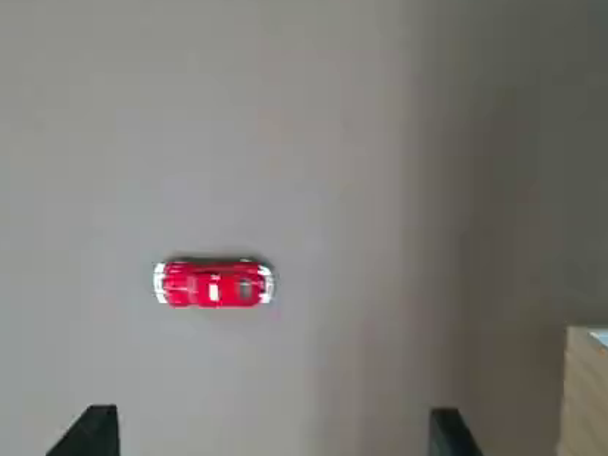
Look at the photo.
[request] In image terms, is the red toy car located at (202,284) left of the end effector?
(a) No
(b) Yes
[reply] (b)
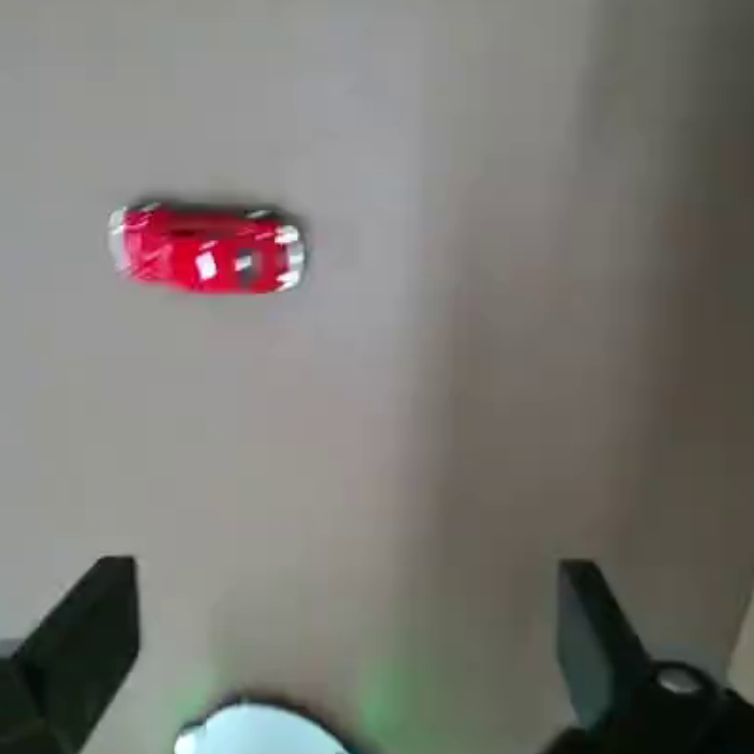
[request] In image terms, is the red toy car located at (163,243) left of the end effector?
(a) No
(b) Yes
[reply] (b)
